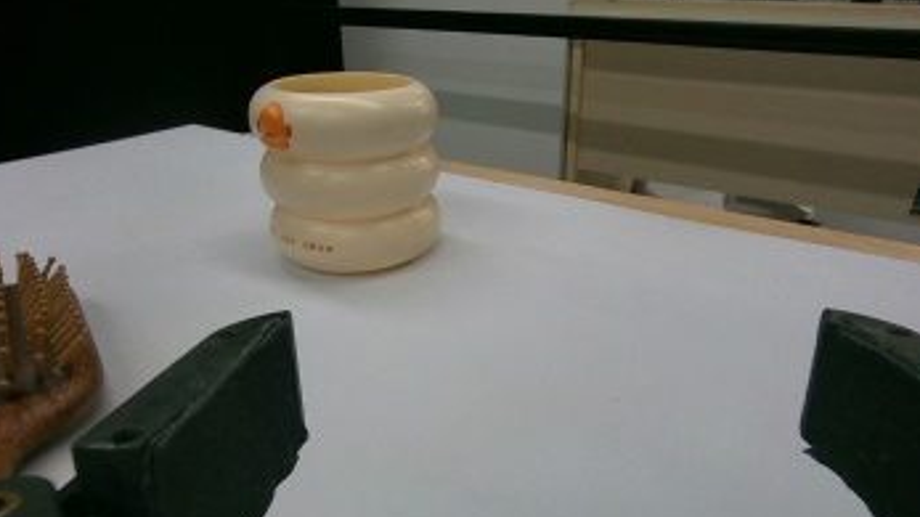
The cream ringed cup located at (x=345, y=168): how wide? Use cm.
9.7 cm
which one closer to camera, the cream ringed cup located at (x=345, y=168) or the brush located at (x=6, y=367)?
The brush
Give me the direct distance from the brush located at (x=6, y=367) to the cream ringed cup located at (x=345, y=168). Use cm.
16.4 cm
